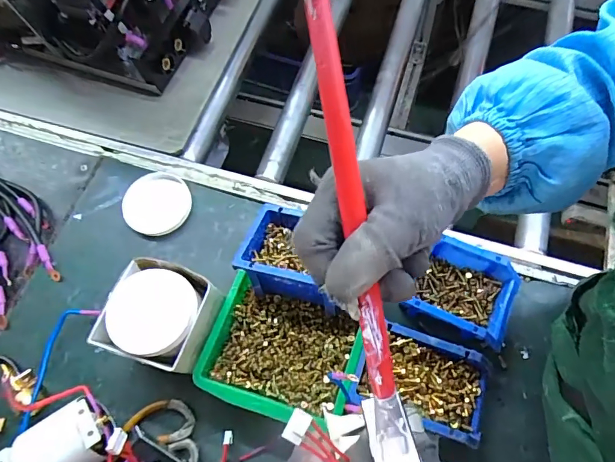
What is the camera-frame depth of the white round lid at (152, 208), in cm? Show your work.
Opposite edges: (121, 204), (192, 204)
True size across the view ≈ 10.9 cm
Size in the image = 192 - 121 = 71 px
Focal length ≈ 410 px
Distance from the camera = focal length × true size / size in the image = 410 × 10.9 / 71 = 62.9 cm
